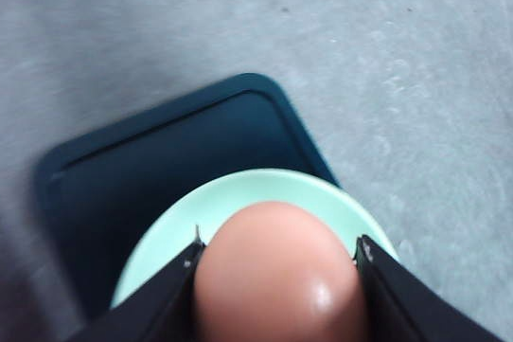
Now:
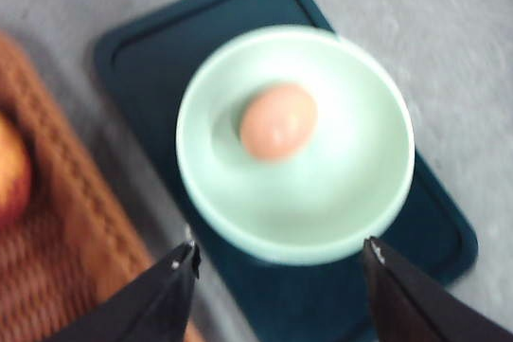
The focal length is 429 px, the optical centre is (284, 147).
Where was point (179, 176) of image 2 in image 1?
hidden
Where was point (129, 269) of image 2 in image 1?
out of view
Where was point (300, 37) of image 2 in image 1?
[281, 176]
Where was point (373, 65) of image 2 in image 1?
[365, 214]
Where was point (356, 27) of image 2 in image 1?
[344, 146]
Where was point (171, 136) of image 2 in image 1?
[117, 280]
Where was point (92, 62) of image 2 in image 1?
[30, 182]
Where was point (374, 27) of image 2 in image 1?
[363, 148]
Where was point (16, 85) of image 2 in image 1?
out of view
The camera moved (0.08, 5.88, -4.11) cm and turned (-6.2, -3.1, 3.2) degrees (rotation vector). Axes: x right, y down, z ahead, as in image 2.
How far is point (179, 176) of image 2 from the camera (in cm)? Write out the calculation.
Match in image 1: hidden, so can't triangulate
Estimated depth ≈ 28.4 cm
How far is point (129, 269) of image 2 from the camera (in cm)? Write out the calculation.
Match in image 1: out of view, so can't triangulate
Estimated depth ≈ 21.1 cm
